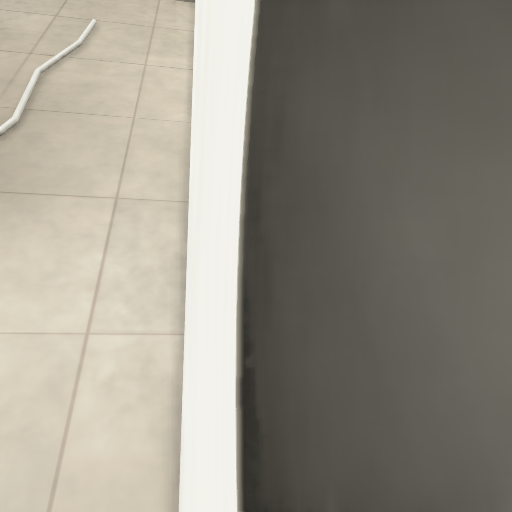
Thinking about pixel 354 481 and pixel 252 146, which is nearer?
pixel 354 481

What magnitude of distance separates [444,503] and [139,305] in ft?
3.22

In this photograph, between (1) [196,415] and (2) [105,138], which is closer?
(1) [196,415]

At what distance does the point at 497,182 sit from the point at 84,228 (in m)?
1.24

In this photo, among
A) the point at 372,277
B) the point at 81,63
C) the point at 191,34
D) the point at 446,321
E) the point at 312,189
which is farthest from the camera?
the point at 191,34

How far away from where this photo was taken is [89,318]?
1038 mm

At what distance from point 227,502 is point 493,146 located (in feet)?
0.53

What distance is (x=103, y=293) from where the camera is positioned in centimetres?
109.5

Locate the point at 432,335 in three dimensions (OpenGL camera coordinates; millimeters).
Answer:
(73, -33, -183)

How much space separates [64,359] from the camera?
95.6 cm

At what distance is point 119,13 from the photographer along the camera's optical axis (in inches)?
97.31

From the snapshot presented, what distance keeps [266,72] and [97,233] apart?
0.80 metres

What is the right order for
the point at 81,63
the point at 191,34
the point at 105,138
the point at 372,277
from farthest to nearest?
1. the point at 191,34
2. the point at 81,63
3. the point at 105,138
4. the point at 372,277

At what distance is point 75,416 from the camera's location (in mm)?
874

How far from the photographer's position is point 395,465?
21.1 centimetres

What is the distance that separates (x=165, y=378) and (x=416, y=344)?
83.9cm

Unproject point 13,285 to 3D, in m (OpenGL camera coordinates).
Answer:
(-0.592, -0.072, -1.075)

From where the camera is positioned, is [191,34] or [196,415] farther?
[191,34]

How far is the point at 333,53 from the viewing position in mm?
325

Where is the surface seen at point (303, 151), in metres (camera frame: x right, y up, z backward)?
(0.043, 0.095, -0.401)

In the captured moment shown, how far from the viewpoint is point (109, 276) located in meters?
1.14

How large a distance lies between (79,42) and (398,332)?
2.33 m

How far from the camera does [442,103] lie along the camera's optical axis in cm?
18.2
